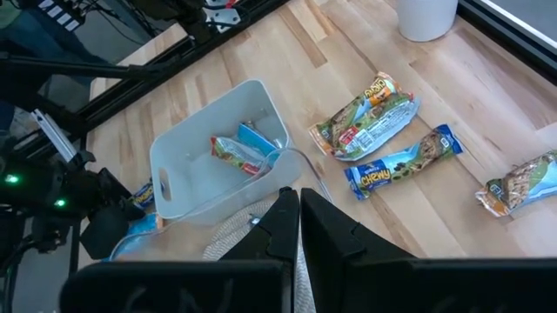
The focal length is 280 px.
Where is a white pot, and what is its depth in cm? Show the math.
Pixel: (426, 16)
Endpoints: (399, 20), (453, 20)
Apparent span = 453 - 399 = 54 px
True span ≈ 7.0 cm
Depth = focal length × true span / apparent span = 280 × 7.0 / 54 = 36.3 cm
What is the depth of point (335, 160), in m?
0.38
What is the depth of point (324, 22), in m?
0.50
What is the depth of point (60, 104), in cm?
60.4
